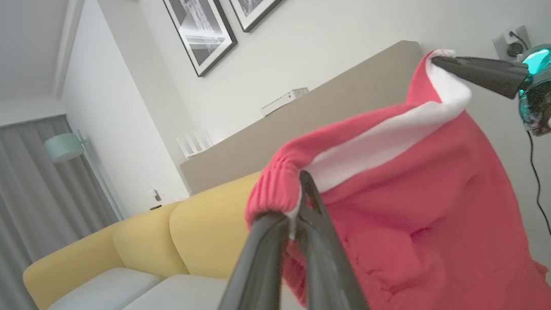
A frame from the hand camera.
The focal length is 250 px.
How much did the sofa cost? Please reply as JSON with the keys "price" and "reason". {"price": null, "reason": "The photo doesn't show what the sofa cost, so I can't tell."}
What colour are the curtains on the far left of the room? The curtains are grey.
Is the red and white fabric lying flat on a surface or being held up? It is being held up, gripped at its edge by the grippers.
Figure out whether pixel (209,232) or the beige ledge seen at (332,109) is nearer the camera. the beige ledge seen at (332,109)
